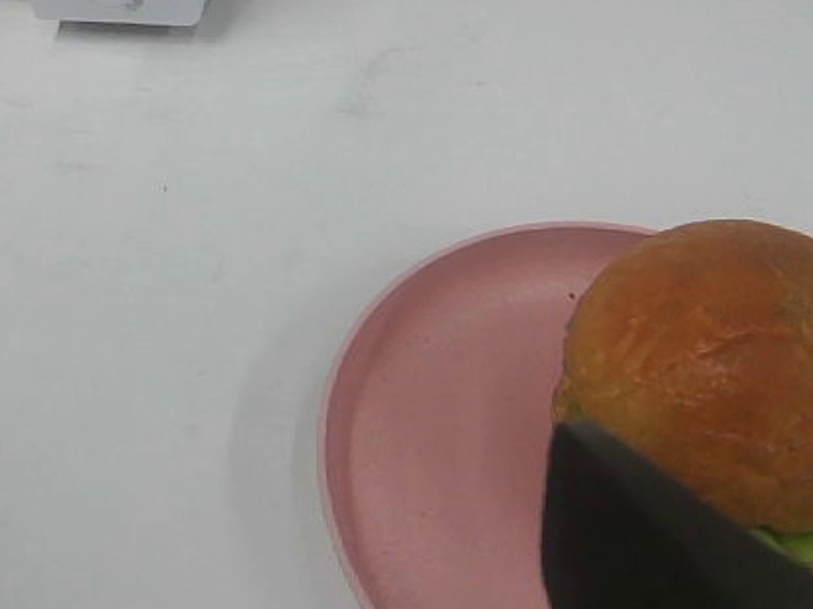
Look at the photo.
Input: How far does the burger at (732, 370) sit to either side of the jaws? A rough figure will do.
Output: 14 cm to the right
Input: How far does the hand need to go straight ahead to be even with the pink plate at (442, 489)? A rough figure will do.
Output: 20 cm
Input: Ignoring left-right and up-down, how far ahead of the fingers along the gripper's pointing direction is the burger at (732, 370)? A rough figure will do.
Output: 15 cm
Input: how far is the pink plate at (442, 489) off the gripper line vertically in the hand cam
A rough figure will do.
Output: 15 cm down
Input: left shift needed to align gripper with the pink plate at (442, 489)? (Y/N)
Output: N
